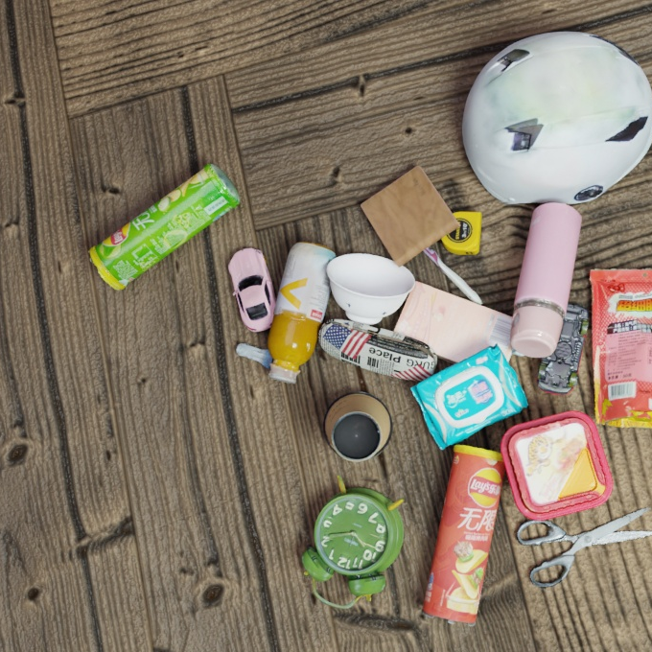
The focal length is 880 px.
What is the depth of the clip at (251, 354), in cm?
121.6
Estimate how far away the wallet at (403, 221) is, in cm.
119.1
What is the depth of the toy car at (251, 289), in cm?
122.3
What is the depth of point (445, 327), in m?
1.158
